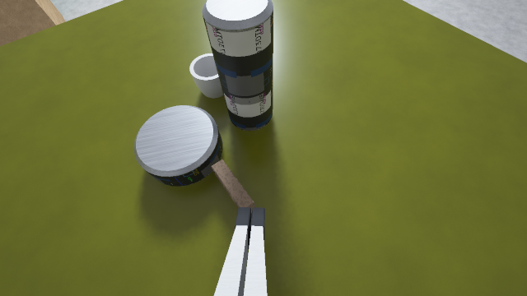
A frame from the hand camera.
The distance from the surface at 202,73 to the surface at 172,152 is 12.7 centimeters.
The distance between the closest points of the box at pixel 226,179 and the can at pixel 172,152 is 0.5 centimeters.
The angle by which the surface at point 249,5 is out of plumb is 90°.
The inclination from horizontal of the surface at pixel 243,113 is 90°.
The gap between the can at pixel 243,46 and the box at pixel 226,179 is 5.1 centimeters.
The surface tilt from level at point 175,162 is 0°.
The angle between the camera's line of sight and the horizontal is 61°.
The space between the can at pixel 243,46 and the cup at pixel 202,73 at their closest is 1.8 centimeters.
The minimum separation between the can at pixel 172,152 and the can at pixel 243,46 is 2.0 centimeters.
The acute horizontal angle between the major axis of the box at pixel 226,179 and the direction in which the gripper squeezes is 52°.
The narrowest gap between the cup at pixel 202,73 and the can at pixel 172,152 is 3.4 centimeters.
